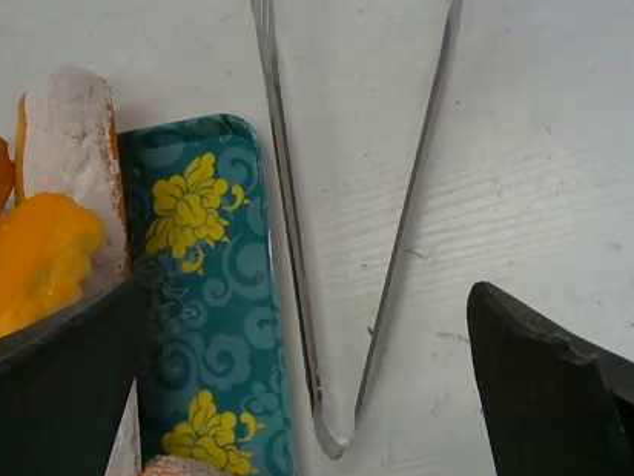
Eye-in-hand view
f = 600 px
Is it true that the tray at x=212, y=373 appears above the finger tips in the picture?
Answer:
No.
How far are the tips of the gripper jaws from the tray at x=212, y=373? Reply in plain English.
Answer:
It's 18.8 cm.
